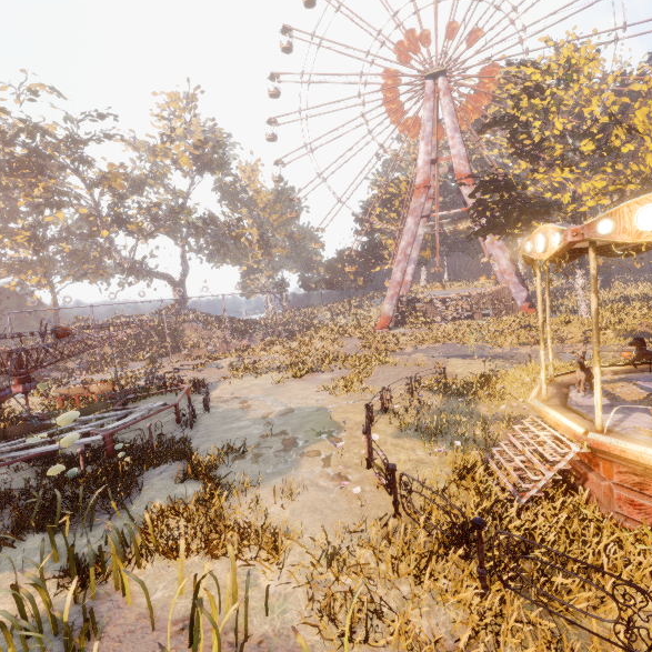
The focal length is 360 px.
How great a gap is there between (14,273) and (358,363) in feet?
199

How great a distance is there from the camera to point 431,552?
18.4ft

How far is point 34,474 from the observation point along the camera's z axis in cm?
1086

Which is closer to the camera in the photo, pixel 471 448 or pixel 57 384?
pixel 471 448

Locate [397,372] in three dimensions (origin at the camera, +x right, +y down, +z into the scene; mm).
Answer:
(3688, 2467, 18600)

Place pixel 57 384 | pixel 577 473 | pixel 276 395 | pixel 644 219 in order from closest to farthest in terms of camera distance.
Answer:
pixel 644 219, pixel 577 473, pixel 276 395, pixel 57 384

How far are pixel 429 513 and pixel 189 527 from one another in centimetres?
471

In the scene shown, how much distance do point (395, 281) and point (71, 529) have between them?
3648 centimetres

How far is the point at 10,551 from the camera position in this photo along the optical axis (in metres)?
6.77

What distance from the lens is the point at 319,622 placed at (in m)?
4.85

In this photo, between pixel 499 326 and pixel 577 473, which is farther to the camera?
pixel 499 326

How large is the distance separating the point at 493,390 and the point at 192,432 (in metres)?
11.2

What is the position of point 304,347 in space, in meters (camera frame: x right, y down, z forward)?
(-1.85, 1.87, 30.56)

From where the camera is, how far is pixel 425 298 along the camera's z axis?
41.9m

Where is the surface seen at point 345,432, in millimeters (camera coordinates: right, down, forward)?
(619, 3387, 11183)

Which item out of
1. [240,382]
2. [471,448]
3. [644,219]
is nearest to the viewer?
[644,219]

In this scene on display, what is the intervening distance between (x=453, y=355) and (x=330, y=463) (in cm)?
1744

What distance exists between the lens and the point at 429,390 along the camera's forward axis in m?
14.7

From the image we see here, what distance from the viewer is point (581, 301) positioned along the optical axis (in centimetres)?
2693

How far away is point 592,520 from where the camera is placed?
630cm

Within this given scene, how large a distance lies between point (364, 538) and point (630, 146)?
86.9ft

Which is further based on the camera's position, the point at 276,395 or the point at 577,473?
the point at 276,395

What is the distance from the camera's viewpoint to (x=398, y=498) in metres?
7.39
